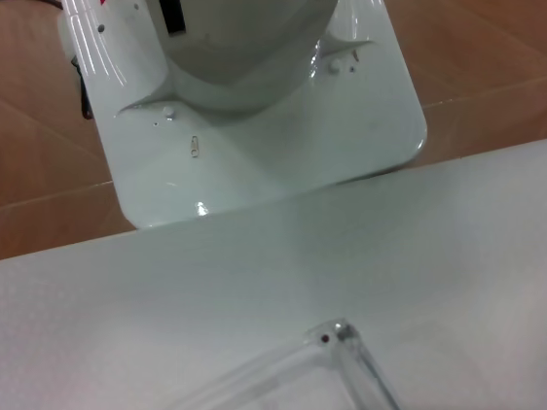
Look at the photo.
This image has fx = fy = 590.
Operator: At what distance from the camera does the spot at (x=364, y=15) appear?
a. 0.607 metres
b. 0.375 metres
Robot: a. 0.607 metres
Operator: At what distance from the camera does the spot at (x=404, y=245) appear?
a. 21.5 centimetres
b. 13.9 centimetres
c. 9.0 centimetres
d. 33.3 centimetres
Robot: a. 21.5 centimetres
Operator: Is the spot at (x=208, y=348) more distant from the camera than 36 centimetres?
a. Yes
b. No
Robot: b. No
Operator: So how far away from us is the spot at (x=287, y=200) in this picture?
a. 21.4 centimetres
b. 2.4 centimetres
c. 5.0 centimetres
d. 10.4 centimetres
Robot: a. 21.4 centimetres
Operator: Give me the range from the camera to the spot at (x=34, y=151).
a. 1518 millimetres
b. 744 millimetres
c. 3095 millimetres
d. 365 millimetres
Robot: b. 744 millimetres
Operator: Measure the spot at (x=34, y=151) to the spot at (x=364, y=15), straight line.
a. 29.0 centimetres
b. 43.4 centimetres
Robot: b. 43.4 centimetres
